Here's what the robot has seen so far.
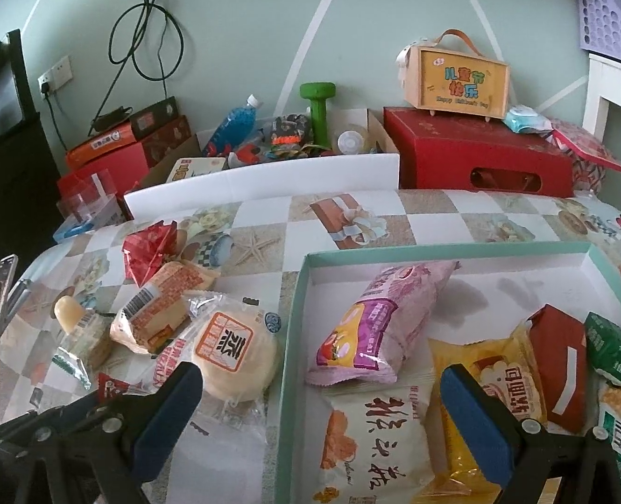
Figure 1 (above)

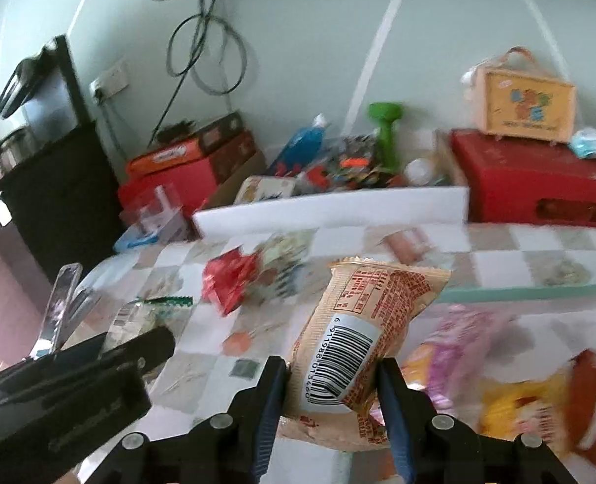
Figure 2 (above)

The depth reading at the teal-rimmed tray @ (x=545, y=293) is 0.196 m.
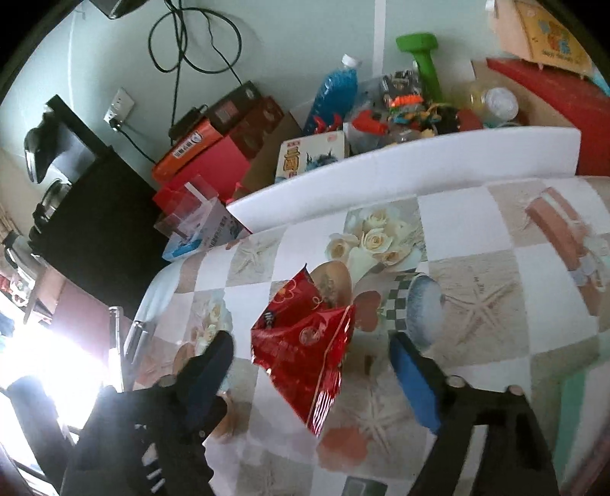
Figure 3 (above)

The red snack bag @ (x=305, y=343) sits 0.104 m from the camera.
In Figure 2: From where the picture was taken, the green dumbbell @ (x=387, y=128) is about 0.568 m away.
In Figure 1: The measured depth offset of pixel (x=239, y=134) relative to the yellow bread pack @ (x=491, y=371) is 0.449 m.
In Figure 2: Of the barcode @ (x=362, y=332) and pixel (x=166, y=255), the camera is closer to the barcode @ (x=362, y=332).
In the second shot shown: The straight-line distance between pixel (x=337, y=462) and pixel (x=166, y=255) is 0.380 m.
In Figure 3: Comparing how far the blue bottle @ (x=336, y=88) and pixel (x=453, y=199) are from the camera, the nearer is pixel (x=453, y=199).
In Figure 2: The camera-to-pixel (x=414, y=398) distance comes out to 0.078 m.
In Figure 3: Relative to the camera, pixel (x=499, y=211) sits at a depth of 0.121 m.
